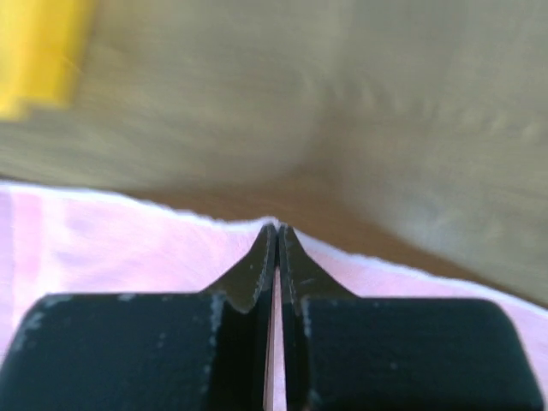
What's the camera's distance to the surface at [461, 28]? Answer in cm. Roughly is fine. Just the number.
24

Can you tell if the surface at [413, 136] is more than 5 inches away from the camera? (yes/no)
Yes.

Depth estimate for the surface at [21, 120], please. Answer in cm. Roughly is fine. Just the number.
32

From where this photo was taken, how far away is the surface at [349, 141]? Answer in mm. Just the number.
264

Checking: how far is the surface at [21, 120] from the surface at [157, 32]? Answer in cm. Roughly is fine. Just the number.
16

